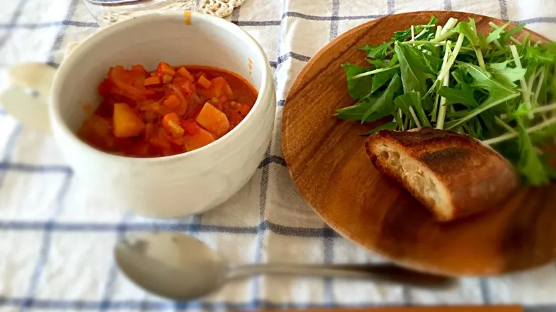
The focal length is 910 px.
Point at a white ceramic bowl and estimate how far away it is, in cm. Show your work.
Location: (177, 170)
Endpoints: (49, 108), (273, 120)
Size in pixels = √((273 − 49)² + (120 − 108)²) = 224 px
True size ≈ 11.8 cm
Depth = focal length × true size / size in pixels = 910 × 11.8 / 224 = 47.9 cm
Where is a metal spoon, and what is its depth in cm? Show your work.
Location: (210, 271)
Endpoints: (116, 260), (453, 279)
Size in pixels = √((453 − 116)² + (279 − 260)²) = 338 px
True size ≈ 17.3 cm
Depth = focal length × true size / size in pixels = 910 × 17.3 / 338 = 46.6 cm
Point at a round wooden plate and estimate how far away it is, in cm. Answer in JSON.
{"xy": [401, 214], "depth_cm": 48.3}
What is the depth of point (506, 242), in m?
0.460
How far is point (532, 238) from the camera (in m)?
0.459
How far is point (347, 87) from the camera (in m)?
0.553
